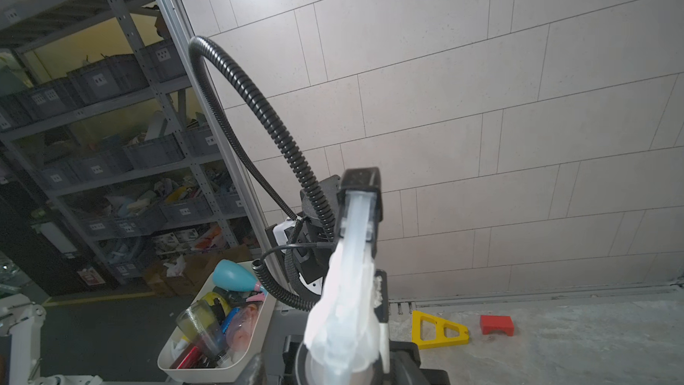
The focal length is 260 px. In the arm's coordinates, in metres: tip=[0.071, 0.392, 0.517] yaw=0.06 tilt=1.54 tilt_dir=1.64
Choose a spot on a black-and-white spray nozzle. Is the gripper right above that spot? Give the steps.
Black-and-white spray nozzle: at (346, 291)
Where the gripper would land: (330, 364)
Gap right in the picture ~ 0.012 m
Gap up in the picture ~ -0.002 m
Picture right, in the arm's axes = (cos(yaw), sin(yaw)) = (cos(0.06), sin(0.06)) = (0.998, 0.060)
Picture up, in the arm's axes = (-sin(yaw), cos(yaw)) = (-0.060, 0.998)
Move = gap right * picture right + gap up * picture up = 0.012 * (0.998, 0.060) + (-0.002) * (-0.060, 0.998) = (0.012, -0.001) m
Goal = tip + move = (0.071, 0.392) + (0.012, -0.001) = (0.083, 0.391) m
Length of the move = sqrt(0.012**2 + (-0.001)**2) = 0.012 m
Lined up (within 0.02 m)? 0.012 < 0.02, so yes
